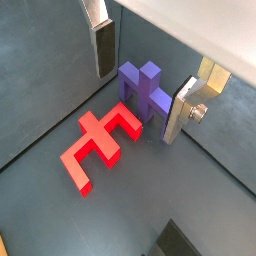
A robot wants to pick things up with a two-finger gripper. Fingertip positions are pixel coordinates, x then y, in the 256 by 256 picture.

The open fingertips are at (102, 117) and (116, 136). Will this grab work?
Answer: Yes

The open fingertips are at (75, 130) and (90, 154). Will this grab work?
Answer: Yes

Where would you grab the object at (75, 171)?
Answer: [[94, 163], [125, 149]]

